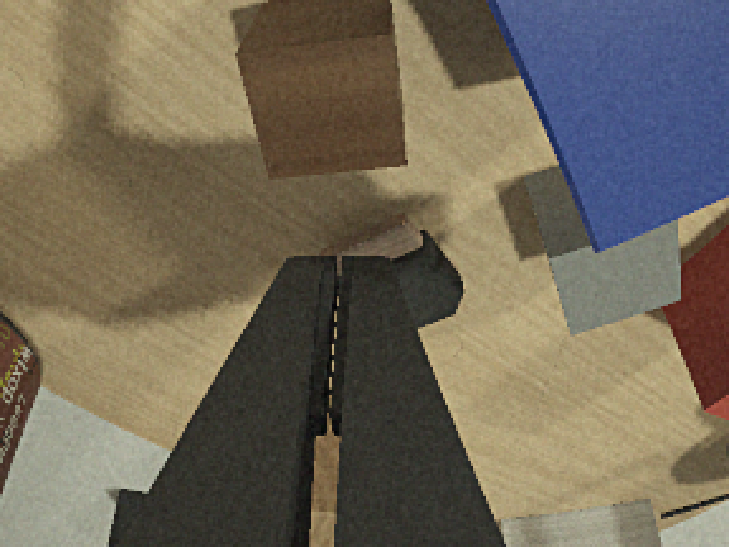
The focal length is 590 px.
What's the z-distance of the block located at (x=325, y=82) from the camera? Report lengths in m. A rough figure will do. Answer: 0.09 meters from the camera.
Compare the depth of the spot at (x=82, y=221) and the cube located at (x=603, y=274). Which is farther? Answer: The spot at (x=82, y=221), it's more distant.
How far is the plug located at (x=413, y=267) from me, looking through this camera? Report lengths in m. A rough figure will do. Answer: Maybe 0.13 meters.
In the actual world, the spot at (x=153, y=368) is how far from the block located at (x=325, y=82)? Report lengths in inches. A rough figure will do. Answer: roughly 5 inches
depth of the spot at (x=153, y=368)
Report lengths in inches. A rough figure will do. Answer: The depth is 7 inches.
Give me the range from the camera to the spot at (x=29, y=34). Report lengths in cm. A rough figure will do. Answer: Somewhere near 10 centimeters.
